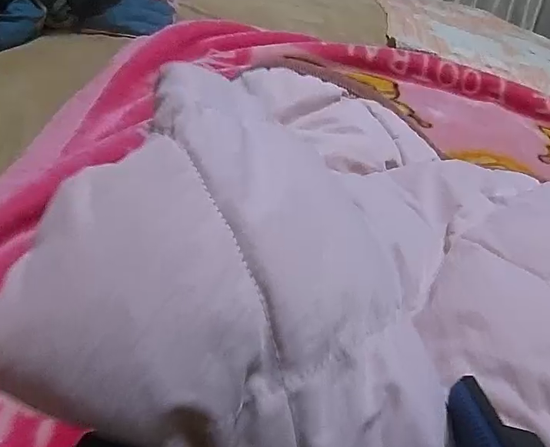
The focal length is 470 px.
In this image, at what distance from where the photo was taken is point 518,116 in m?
0.66

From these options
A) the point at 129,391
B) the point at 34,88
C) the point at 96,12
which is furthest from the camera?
the point at 96,12

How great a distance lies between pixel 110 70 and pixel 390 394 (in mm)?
542

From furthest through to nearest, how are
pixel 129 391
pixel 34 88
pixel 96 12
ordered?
pixel 96 12 > pixel 34 88 > pixel 129 391

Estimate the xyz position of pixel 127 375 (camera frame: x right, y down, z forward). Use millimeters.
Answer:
(-28, 28, 82)

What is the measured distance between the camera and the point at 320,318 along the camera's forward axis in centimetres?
9.9

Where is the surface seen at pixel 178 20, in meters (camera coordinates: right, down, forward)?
(-0.181, -0.375, 0.806)

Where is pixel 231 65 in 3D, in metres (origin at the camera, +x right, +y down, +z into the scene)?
(-0.058, -0.204, 0.586)

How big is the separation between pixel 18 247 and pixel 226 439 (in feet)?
0.88

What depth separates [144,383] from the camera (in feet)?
0.27

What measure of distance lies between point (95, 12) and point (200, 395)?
79.4 centimetres

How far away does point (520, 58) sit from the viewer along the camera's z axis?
1.06m

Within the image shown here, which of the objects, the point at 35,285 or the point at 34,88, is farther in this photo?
the point at 34,88

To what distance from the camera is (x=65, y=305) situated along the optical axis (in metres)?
0.08

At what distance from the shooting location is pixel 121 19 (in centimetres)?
70.4

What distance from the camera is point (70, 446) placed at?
19.7cm

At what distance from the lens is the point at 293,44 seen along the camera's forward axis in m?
0.65

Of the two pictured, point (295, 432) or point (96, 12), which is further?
point (96, 12)

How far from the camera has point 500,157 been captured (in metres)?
0.54

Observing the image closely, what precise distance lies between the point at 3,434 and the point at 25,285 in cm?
16.1

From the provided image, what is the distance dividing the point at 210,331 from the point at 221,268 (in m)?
0.01

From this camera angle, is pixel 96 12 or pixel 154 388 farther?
pixel 96 12

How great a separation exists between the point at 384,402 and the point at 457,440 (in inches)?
0.78
